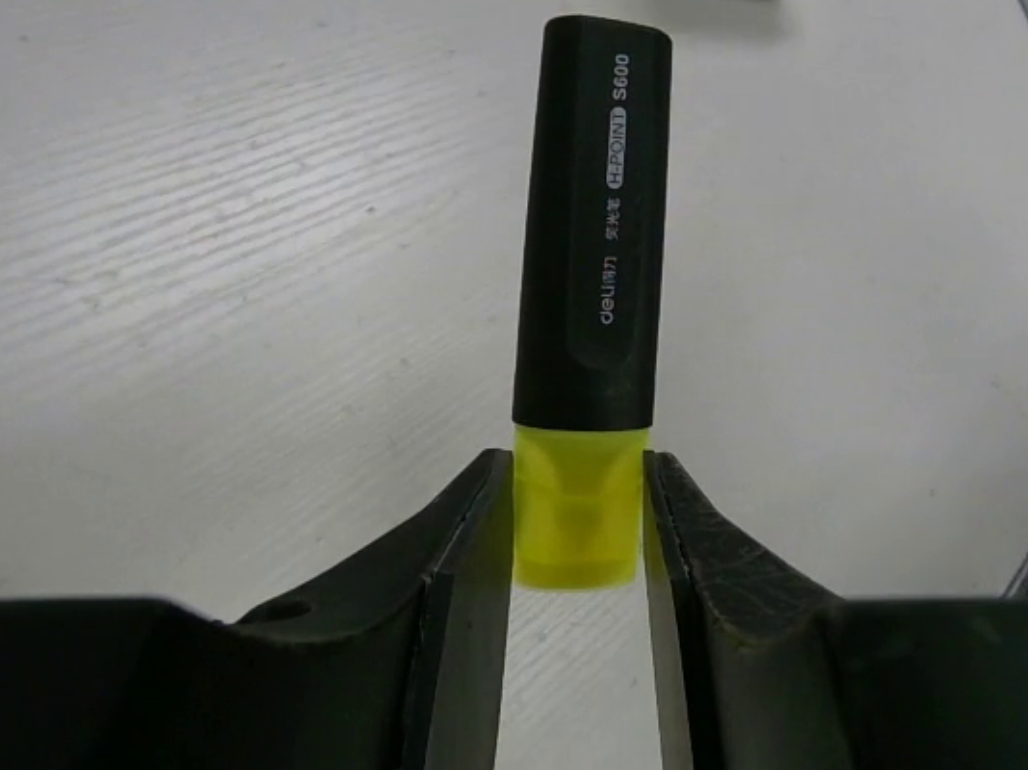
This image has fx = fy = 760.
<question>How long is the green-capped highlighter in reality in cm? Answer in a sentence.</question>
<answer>Measured end to end, the green-capped highlighter is approximately 10.3 cm.</answer>
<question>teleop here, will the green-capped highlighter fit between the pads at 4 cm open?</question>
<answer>yes</answer>
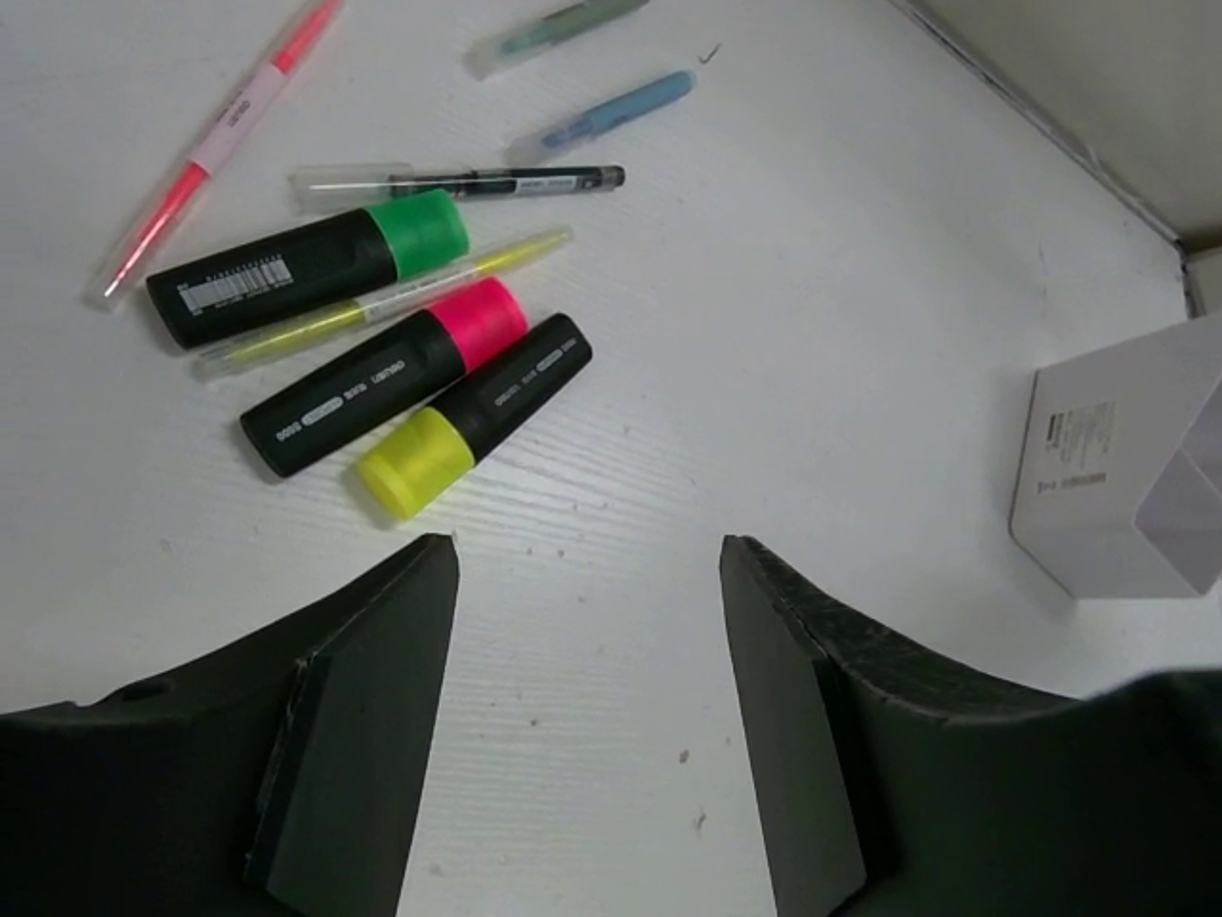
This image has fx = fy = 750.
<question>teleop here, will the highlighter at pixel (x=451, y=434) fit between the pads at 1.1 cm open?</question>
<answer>no</answer>
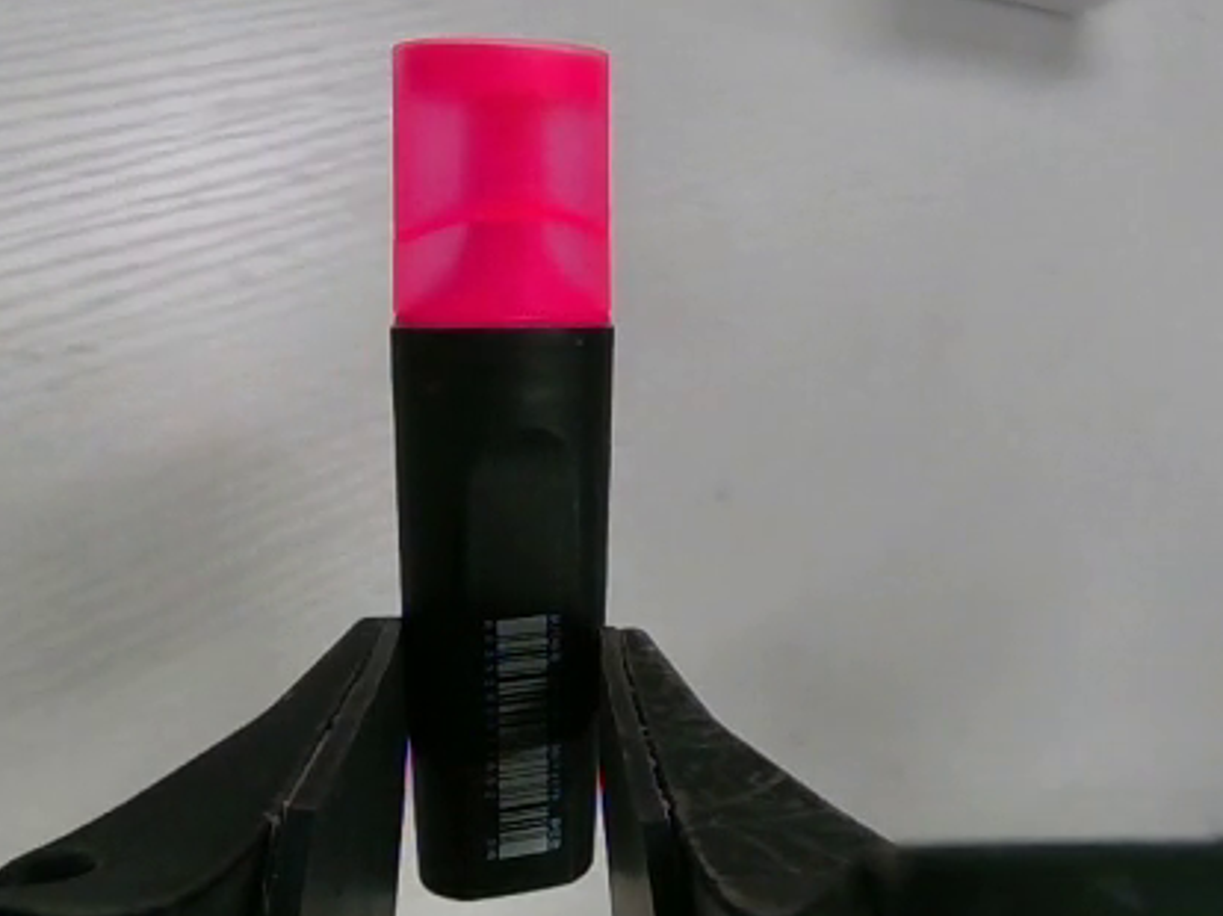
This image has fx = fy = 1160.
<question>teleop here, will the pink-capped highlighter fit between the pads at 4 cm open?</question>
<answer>yes</answer>
